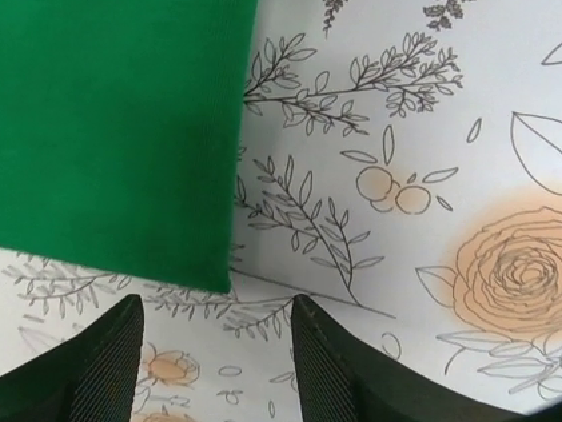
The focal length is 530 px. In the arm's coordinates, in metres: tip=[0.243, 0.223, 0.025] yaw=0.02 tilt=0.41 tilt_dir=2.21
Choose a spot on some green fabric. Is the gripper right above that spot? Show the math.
Green fabric: pixel (108, 46)
Where the gripper would land: (223, 289)
Gap right in the picture ≈ -0.027 m
Gap up in the picture ≈ 0.070 m
Picture right, in the arm's axes = (cos(yaw), sin(yaw)) = (cos(0.02), sin(0.02)) = (1.000, 0.020)
Picture up, in the arm's axes = (-sin(yaw), cos(yaw)) = (-0.020, 1.000)
Move = gap right × picture right + gap up × picture up = -0.027 × (1.000, 0.020) + 0.070 × (-0.020, 1.000) = (-0.028, 0.069) m
Target = tip + move = (0.243, 0.223) + (-0.028, 0.069) = (0.215, 0.292) m
Length of the move = √((-0.028)² + 0.069²) = 0.074 m
Lined up (within 0.02 m)? 0.074 ≥ 0.02, so no
